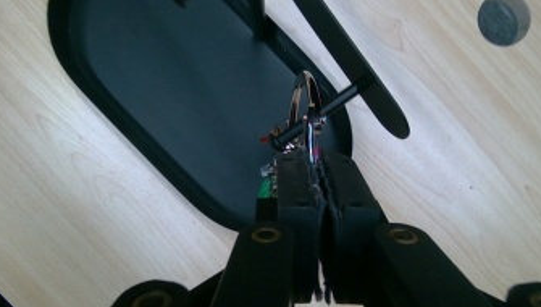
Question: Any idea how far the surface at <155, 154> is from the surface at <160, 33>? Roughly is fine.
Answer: 11 cm

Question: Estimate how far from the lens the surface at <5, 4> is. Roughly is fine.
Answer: 33 cm

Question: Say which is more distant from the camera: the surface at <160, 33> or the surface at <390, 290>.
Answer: The surface at <160, 33>

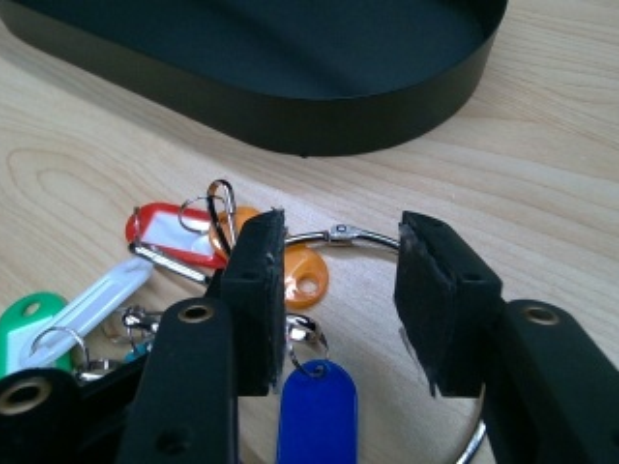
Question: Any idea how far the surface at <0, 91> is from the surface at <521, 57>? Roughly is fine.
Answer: 25 cm

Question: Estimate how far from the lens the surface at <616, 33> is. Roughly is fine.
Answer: 20 cm

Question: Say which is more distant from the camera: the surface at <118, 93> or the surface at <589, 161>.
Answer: The surface at <118, 93>

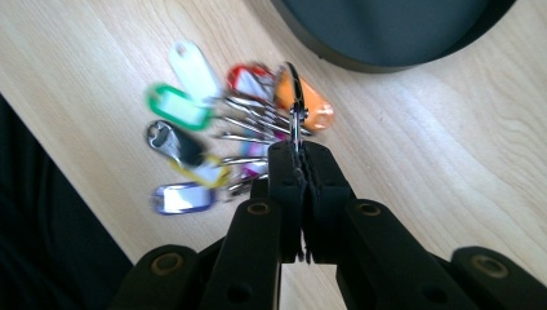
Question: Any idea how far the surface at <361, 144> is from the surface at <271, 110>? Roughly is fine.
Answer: 7 cm

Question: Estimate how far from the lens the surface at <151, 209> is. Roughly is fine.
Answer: 21 cm

